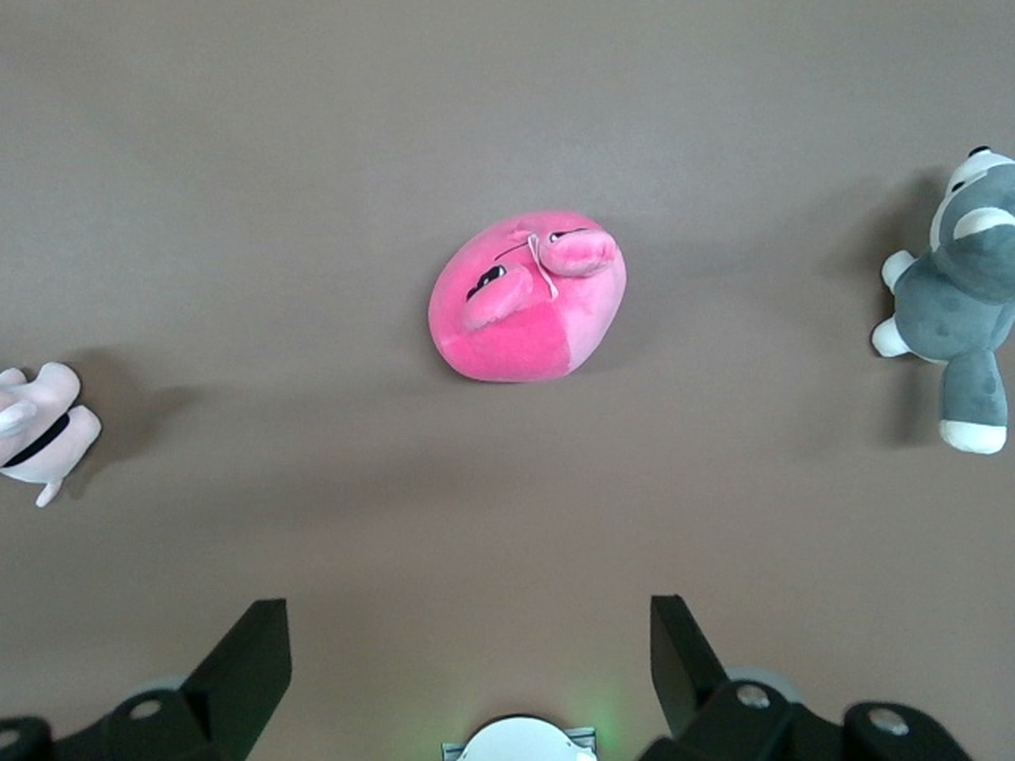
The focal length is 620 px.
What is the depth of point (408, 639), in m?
0.704
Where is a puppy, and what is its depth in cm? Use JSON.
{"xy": [40, 430], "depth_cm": 57.7}
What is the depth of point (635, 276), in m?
0.638
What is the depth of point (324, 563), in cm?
68.4
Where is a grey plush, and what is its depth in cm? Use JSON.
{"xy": [952, 303], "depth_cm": 56.7}
